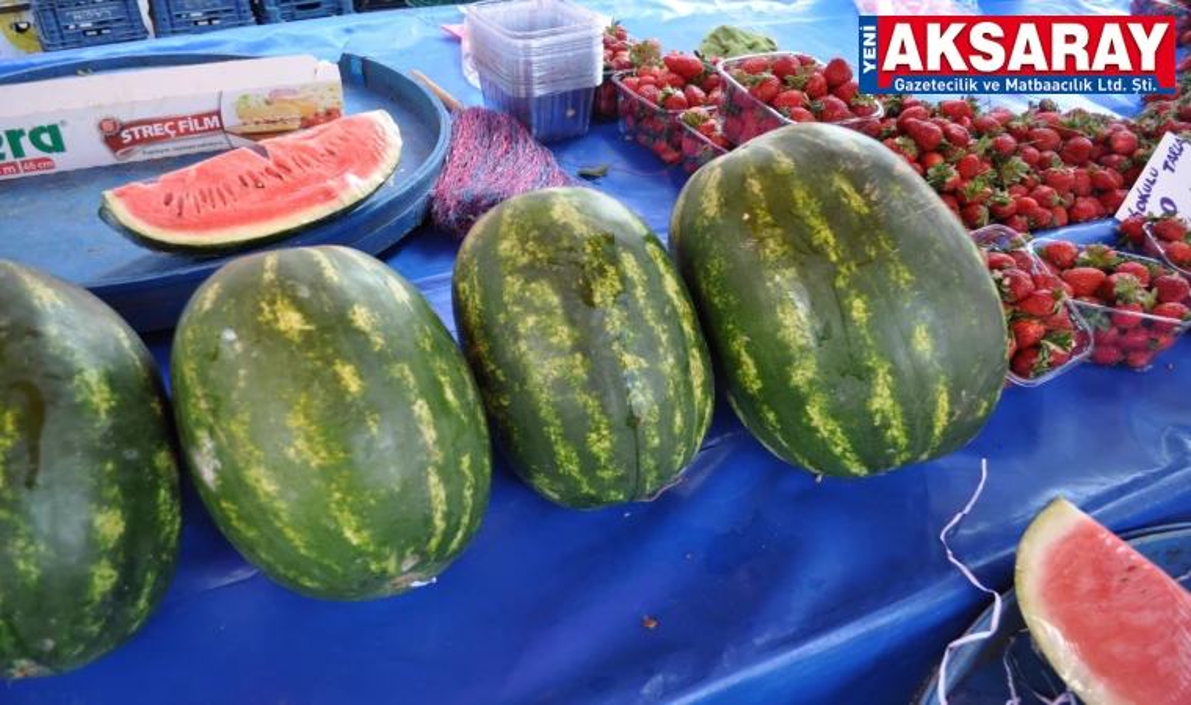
Along its longest axis, how long is the watermelon slice @ column 260, row 188? 30.3 cm
Measure the green watermelon rind @ column 268, row 229 for me, longest side. 27.6 cm
Depth estimate for the pile of strawberry @ column 1017, row 159, please. 110.6 cm
i need the depth for the watermelon slice @ column 260, row 188 89.5 cm
